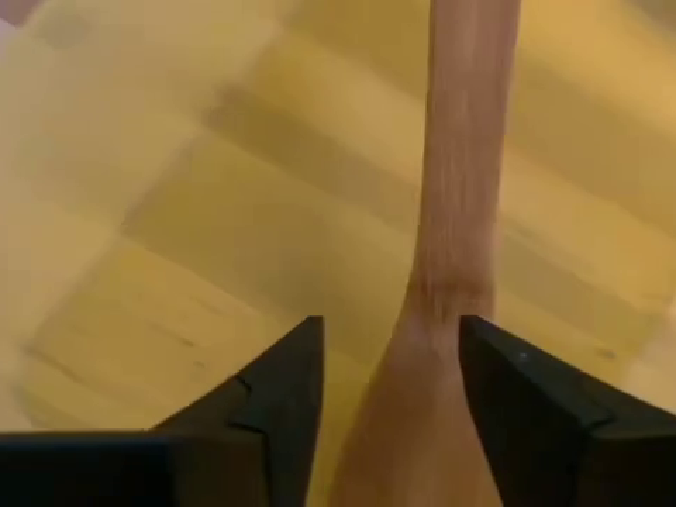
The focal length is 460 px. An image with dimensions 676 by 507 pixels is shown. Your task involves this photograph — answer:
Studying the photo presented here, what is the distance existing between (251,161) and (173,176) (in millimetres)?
27

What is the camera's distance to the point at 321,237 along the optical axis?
0.155 metres

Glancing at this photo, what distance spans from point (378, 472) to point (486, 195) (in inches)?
3.92

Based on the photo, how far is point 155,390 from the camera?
0.487 feet

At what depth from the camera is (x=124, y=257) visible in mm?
153

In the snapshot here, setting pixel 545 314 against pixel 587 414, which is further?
pixel 545 314

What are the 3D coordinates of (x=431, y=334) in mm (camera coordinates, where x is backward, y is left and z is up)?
(-151, -31, -27)

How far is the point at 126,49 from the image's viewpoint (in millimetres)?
161

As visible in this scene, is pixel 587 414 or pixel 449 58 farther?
pixel 449 58

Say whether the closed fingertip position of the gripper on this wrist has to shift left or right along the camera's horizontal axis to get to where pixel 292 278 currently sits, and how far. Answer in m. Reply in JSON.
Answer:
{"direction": "left", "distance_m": 0.030}

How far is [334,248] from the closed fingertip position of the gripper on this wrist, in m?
0.053

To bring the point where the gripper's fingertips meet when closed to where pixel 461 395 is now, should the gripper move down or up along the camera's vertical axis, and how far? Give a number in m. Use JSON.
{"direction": "down", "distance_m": 0.028}

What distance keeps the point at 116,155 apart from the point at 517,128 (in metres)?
0.140

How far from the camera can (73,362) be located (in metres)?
0.148

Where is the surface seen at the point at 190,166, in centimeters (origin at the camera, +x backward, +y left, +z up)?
(-15.6, 5.0, 2.9)

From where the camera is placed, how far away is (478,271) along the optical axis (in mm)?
153

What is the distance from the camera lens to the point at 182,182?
156 millimetres

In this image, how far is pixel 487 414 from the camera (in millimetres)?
88

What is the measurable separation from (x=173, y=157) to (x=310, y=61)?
5.8 centimetres

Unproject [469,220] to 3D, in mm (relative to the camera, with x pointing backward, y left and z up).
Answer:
(-155, -45, 11)

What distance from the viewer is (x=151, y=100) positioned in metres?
0.159

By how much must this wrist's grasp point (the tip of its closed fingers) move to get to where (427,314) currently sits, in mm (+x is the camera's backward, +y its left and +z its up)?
(-43, -16, -2)

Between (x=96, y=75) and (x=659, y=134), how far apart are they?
20.2 centimetres

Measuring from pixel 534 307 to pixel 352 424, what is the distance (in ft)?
0.241

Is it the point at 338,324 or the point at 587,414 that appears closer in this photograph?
the point at 587,414
